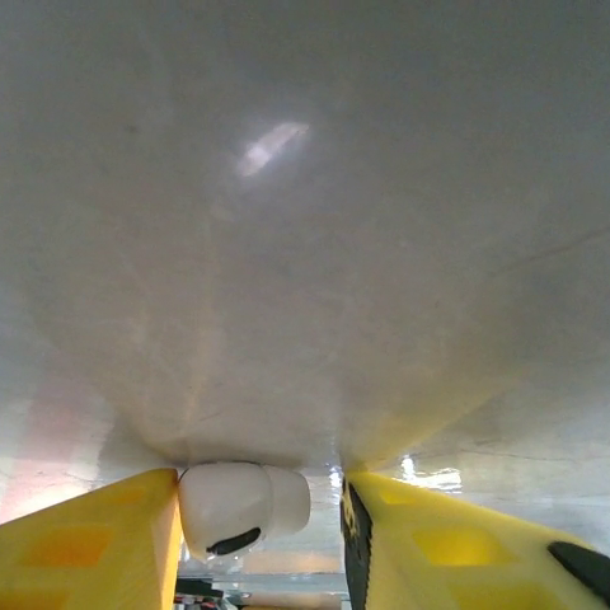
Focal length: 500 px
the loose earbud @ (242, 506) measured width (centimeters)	1.3
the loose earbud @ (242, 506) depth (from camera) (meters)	0.080
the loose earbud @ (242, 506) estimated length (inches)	0.9
